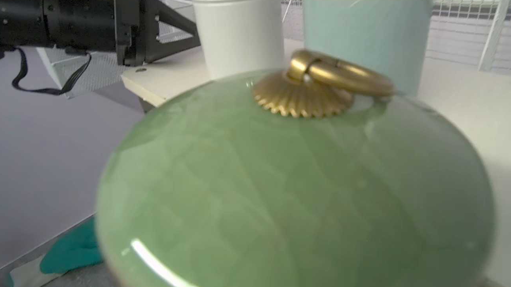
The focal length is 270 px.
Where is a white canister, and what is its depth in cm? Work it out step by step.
Position in the image: (238, 6)
Endpoints: (197, 27), (281, 11)
Size in pixels = √((281 − 197)² + (27 − 11)²) = 86 px
Actual size ≈ 7.0 cm
Depth = focal length × actual size / size in pixels = 270 × 7.0 / 86 = 22.0 cm
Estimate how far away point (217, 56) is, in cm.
22.5
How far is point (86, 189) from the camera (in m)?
0.63
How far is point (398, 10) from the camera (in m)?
0.14
